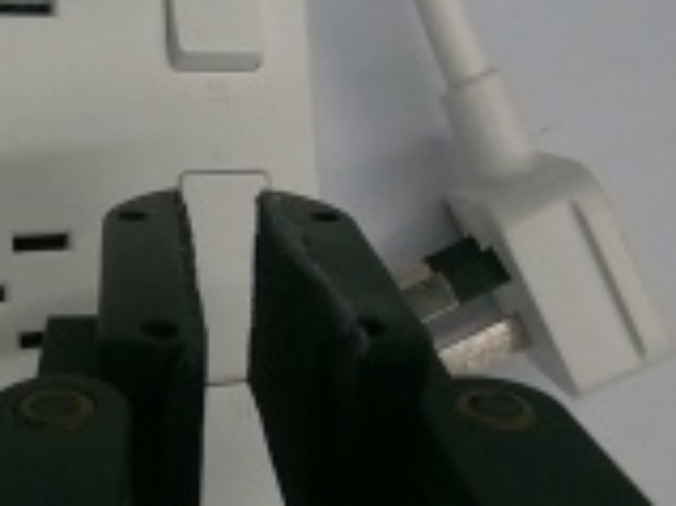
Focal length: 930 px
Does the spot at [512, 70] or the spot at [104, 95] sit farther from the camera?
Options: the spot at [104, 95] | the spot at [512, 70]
the spot at [512, 70]
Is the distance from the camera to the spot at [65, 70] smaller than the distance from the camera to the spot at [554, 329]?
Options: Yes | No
Yes
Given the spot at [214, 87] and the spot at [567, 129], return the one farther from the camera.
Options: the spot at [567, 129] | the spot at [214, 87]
the spot at [567, 129]
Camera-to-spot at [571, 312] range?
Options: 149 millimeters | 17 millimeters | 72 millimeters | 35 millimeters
149 millimeters
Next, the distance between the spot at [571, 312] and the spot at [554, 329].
4 millimeters.
